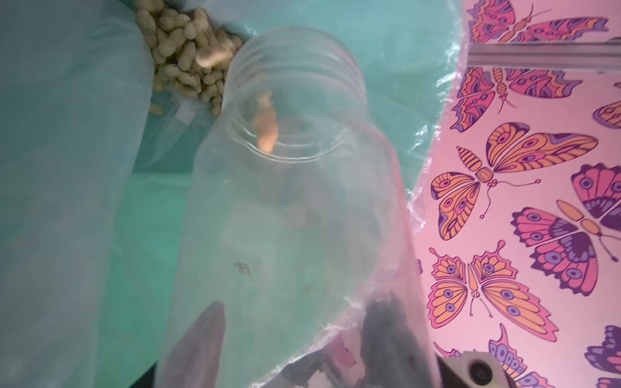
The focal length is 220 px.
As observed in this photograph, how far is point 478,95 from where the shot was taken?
1.854ft

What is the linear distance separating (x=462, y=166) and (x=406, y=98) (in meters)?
0.53

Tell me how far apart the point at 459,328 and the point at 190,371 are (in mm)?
705

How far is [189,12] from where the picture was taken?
0.672 feet

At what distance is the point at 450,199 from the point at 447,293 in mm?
229

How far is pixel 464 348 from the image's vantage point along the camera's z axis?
0.57 metres

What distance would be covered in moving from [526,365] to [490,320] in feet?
0.29

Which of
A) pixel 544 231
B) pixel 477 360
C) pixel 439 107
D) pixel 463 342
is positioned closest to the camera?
pixel 439 107

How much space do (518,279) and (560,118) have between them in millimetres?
328

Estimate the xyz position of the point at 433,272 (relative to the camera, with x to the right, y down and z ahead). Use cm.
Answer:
(33.0, 20.0, 61.5)

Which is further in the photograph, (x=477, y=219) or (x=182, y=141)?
(x=477, y=219)

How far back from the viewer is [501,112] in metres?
0.54

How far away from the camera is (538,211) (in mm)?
491

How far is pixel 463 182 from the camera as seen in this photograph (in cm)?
57.9

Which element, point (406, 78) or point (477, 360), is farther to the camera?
point (477, 360)

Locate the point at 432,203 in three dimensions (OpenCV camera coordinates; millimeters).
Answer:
(335, 24, 623)

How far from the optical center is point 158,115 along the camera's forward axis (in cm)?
24.3

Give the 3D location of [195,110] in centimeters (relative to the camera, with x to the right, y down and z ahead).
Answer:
(-14.1, -9.6, 26.1)

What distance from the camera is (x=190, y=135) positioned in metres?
0.27

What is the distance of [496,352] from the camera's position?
20.73 inches

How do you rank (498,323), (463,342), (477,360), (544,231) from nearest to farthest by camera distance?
(477,360), (544,231), (498,323), (463,342)

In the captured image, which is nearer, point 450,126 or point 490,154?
point 490,154

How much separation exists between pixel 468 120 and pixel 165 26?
2.163 feet
